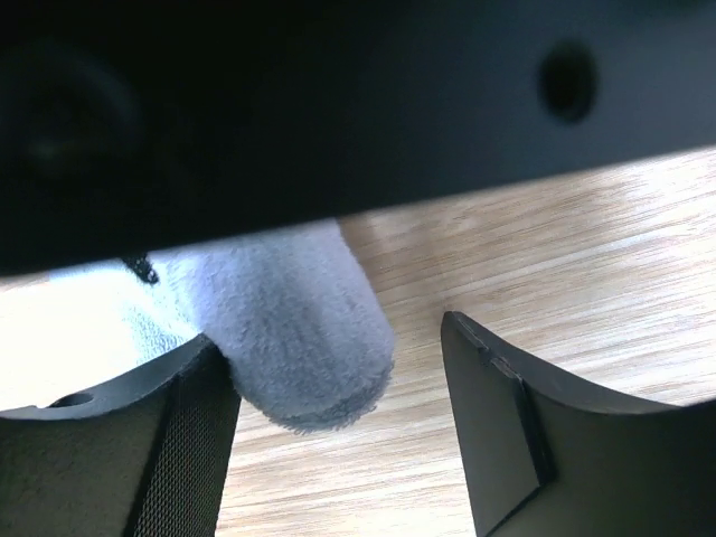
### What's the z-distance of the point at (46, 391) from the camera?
Maybe 19.6cm.

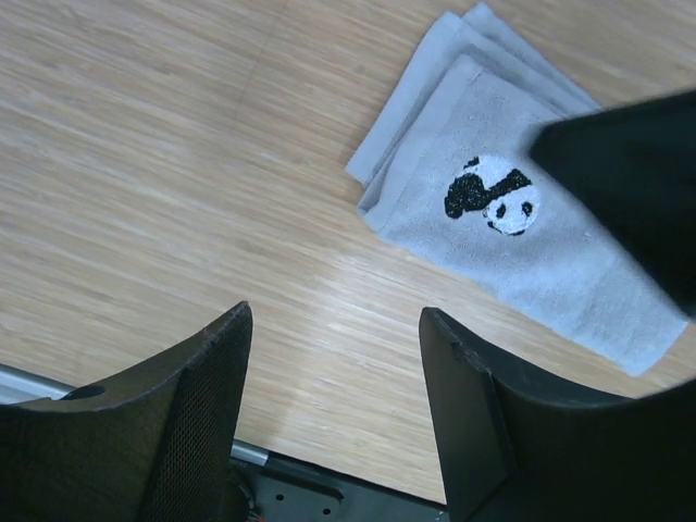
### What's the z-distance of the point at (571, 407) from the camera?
Maybe 5.9cm.

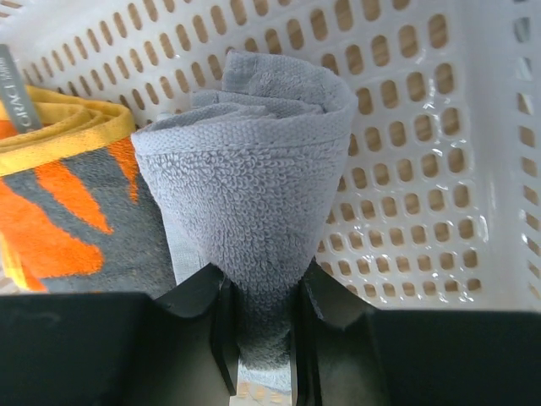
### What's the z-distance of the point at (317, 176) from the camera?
Maybe 9.1cm.

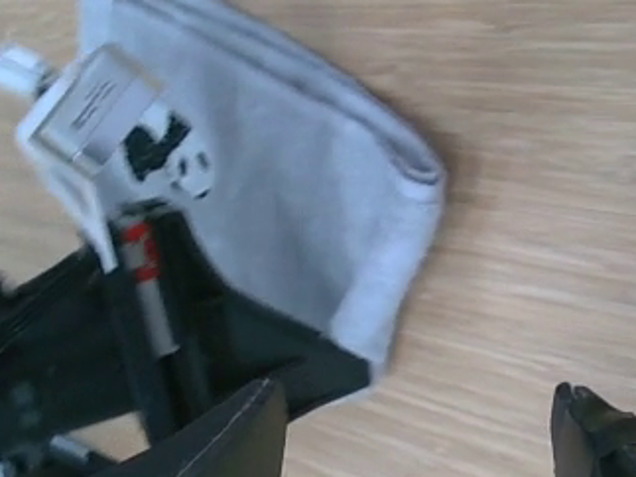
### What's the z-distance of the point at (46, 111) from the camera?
Maybe 27.3cm.

